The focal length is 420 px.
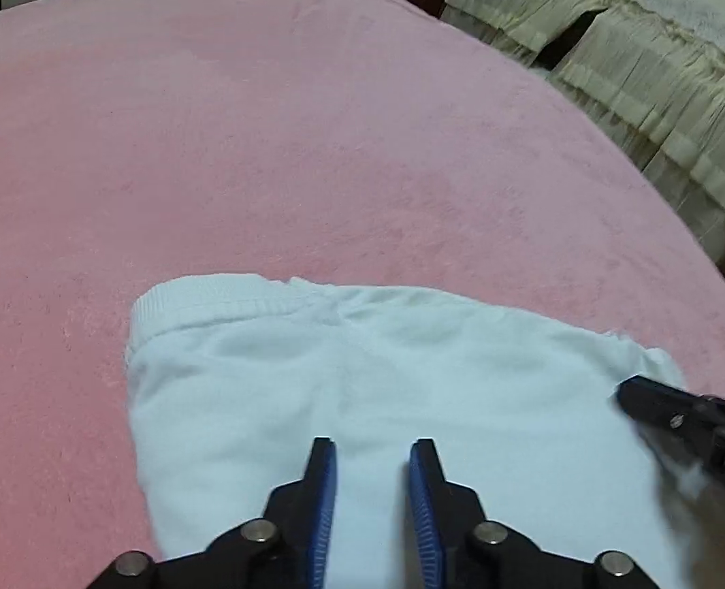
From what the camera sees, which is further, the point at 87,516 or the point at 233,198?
the point at 233,198

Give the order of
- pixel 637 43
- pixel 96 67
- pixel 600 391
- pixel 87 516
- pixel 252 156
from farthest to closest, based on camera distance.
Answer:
pixel 637 43 → pixel 96 67 → pixel 252 156 → pixel 600 391 → pixel 87 516

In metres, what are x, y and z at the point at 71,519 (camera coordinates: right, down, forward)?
(-0.100, 0.072, 0.101)

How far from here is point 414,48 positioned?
54.4 centimetres

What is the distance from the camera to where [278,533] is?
2.80 inches

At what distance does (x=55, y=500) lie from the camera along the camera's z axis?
0.104m

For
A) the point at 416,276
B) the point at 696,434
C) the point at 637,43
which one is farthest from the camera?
the point at 637,43

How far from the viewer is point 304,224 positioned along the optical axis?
225mm

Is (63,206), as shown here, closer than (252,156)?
Yes

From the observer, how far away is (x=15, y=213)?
18.9cm

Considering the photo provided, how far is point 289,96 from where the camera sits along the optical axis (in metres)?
0.332

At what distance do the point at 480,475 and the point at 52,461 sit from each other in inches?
6.28

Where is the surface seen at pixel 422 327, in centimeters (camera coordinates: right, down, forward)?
(2.6, 1.4, 17.8)

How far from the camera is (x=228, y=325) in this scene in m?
0.142

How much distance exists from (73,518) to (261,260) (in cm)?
14.3

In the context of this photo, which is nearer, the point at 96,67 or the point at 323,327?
the point at 323,327

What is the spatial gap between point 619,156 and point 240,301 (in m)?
0.549

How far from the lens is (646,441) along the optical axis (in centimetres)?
16.3

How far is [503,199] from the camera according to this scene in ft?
0.964

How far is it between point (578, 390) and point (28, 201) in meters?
0.328

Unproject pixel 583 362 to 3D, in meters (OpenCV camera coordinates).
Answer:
(0.109, 0.031, 0.184)

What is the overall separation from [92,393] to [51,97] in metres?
0.341

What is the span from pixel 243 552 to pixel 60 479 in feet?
0.317
